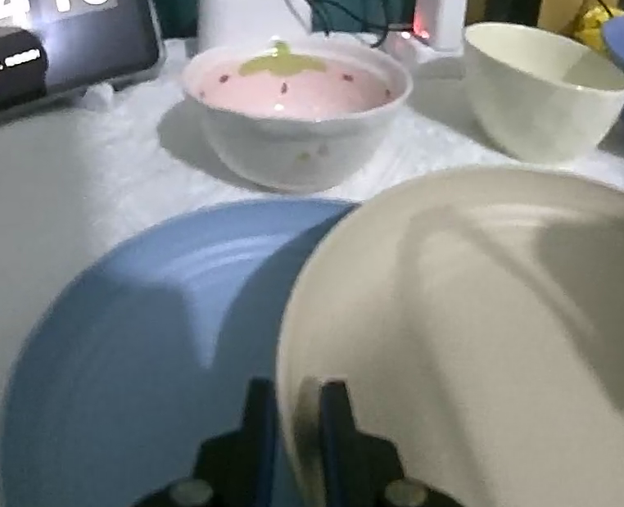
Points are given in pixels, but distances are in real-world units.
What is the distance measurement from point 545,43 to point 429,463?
33.3cm

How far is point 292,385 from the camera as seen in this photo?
126mm

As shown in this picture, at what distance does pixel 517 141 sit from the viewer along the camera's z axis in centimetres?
30.0

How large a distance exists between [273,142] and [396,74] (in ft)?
0.304

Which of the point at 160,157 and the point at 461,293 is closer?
the point at 461,293

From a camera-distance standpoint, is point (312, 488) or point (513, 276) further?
point (513, 276)

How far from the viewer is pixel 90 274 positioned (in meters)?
0.178

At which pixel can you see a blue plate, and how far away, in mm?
(150,400), 164 mm

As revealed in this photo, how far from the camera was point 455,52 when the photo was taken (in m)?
0.395

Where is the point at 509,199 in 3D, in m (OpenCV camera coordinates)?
(0.082, -0.023, 0.197)

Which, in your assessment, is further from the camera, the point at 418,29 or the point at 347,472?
the point at 418,29

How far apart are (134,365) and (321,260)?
7.9cm

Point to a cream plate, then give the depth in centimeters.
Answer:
[543, 367], 16.2 centimeters

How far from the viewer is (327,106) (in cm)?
30.9

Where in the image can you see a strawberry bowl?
(297,113)

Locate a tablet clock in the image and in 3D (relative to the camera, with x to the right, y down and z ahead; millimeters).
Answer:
(2, 15), at (-226, -180, 291)

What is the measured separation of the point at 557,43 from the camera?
0.330 metres

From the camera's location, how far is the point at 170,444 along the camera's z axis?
154mm

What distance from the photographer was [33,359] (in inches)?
5.91

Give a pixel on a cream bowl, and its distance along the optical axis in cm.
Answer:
[543, 88], 25.9 cm

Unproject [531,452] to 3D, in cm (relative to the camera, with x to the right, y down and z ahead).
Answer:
(7.0, 6.2, 13.9)

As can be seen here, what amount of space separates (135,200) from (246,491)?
0.209 metres
